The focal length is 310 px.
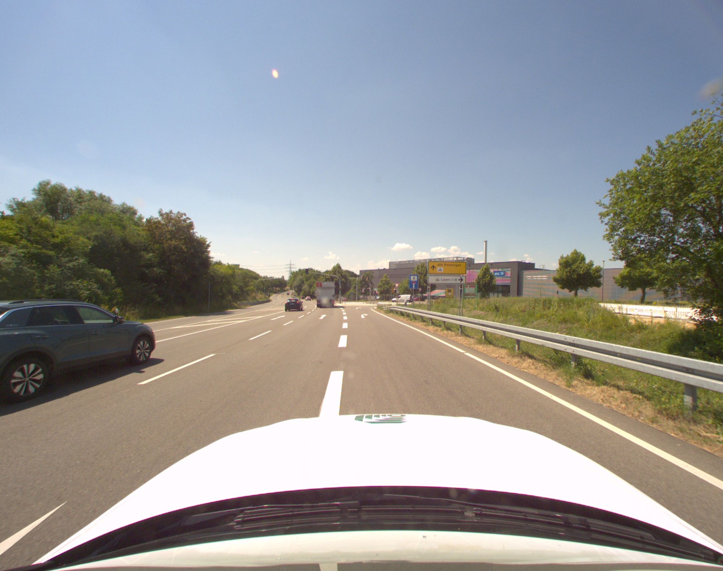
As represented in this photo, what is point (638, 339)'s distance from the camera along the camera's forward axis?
43.0 ft

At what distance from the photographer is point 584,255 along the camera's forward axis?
190ft

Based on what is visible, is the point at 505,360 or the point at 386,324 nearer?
the point at 505,360

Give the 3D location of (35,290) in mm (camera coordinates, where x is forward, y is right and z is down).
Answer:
(18757, -18431, 306)

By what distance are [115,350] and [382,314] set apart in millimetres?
20398

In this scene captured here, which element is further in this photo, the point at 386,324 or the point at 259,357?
the point at 386,324

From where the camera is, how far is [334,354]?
848cm

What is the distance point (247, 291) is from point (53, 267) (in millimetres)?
57725

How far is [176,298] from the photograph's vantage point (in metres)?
35.1

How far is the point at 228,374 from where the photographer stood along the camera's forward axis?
6.44m

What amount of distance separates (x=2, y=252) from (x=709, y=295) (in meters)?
31.3

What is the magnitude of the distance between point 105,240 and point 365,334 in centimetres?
2513

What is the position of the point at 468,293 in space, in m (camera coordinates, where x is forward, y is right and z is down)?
(36.91, 12.86, 1.03)

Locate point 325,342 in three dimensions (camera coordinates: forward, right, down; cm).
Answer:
(1082, -120, 194)

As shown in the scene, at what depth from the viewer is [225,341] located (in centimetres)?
1166

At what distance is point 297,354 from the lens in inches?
332

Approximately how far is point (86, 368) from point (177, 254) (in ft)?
114

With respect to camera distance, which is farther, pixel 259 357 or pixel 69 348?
pixel 259 357

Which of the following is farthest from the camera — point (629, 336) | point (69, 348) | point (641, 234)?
point (629, 336)

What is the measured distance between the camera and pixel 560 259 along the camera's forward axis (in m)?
61.1

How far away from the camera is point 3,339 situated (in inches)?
189

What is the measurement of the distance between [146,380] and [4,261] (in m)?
17.9

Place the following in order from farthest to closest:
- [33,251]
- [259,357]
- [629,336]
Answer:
1. [33,251]
2. [629,336]
3. [259,357]
